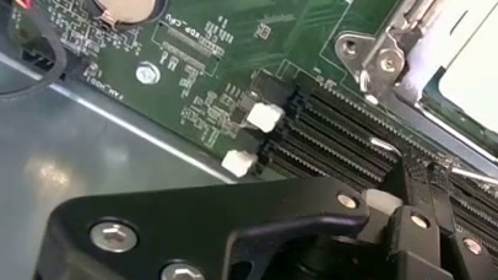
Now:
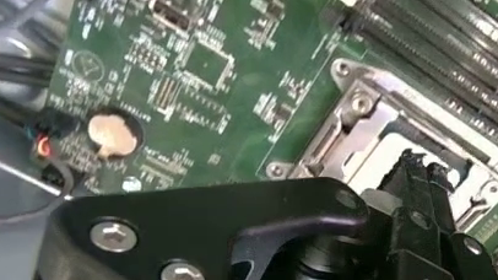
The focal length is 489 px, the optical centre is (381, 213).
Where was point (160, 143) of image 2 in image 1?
[187, 7]
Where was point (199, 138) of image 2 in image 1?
out of view
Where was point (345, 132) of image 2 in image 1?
out of view
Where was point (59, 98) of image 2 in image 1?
out of view
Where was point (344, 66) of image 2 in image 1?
out of view
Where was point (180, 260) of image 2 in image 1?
on the gripper
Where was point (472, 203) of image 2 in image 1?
out of view
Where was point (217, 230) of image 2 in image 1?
on the gripper
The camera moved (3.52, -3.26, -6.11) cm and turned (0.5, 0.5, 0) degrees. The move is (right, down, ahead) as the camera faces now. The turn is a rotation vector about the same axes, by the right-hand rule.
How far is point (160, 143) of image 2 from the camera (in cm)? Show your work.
Match in image 1: (187, 7)
Lens distortion: small
Corrected for the turn = (187, 7) rotated by (-0.5, -0.5, 0) degrees = (183, 11)
Disparity in y = 11 - 143 = -132 px
Pixels from centre = 11 - 213 = -202 px
Depth = (focal length * move down - pixels from centre * move ahead) / disparity = (489 * (-3.26) - (-202) * (-6.11)) / (-132) = (-1594.14 - 1234.22) / (-132) = -2828.36 / (-132) = 21.4 cm
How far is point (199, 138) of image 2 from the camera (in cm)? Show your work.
Match in image 1: out of view, so can't triangulate
Estimated depth ~ 21.0 cm
